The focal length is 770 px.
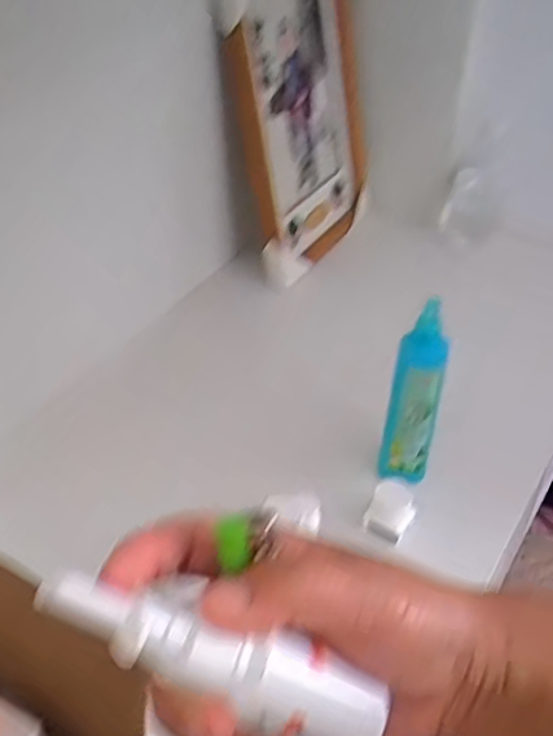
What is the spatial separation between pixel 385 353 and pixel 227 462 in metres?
0.26

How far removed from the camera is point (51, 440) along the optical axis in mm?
983

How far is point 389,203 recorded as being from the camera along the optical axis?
3.813ft

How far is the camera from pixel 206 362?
1.02 metres

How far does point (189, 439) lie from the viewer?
103.1 centimetres

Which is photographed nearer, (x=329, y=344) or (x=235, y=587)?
(x=235, y=587)

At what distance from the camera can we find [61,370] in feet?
3.20

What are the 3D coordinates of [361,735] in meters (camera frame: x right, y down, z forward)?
(0.027, 0.119, 0.251)

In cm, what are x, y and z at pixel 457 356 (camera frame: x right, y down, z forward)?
(31.3, -2.0, 134.9)

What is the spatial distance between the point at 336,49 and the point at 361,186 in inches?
7.90

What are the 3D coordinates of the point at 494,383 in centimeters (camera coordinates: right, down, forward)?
(38.5, 2.7, 138.6)

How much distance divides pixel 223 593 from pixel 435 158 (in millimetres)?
962

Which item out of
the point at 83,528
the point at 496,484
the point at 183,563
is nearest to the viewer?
the point at 183,563

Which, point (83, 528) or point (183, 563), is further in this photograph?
point (83, 528)

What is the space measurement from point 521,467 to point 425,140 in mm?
724

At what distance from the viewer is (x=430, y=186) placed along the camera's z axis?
3.761 feet

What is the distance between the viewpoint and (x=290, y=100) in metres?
0.97

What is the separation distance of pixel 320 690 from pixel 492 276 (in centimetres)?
106.6

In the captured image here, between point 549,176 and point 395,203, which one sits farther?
point 395,203

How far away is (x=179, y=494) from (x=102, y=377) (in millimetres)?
187

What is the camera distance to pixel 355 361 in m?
1.05

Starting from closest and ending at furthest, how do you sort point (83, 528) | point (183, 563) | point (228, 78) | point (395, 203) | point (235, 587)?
1. point (235, 587)
2. point (183, 563)
3. point (228, 78)
4. point (83, 528)
5. point (395, 203)

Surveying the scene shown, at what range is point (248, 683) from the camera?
0.750 ft
